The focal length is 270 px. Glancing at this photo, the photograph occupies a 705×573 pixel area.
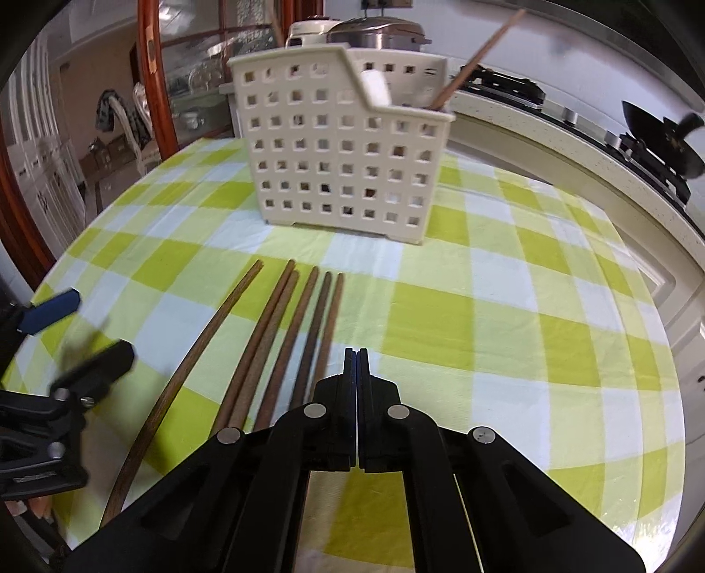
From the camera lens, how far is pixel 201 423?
12.0 centimetres

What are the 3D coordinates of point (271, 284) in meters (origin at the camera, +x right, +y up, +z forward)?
(-0.059, 0.005, 0.186)

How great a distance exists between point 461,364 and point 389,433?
91 millimetres

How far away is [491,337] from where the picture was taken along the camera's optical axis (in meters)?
0.159

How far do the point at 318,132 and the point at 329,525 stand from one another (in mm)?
223

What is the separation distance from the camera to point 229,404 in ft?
0.415

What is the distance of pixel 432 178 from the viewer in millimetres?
165

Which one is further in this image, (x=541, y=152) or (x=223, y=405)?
(x=541, y=152)

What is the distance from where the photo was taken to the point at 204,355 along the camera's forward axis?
0.147 m

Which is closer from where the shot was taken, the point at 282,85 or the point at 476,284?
the point at 282,85

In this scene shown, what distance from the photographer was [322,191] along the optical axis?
196 mm

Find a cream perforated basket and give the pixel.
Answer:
(344,159)

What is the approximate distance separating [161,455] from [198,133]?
1.340 meters

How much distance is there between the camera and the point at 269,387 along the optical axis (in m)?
0.136

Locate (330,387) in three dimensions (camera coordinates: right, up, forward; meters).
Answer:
(-0.009, -0.035, 0.094)

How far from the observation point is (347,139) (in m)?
0.157

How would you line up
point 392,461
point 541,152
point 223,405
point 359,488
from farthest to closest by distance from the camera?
point 541,152 > point 223,405 > point 359,488 > point 392,461

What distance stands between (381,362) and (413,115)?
14.6 centimetres
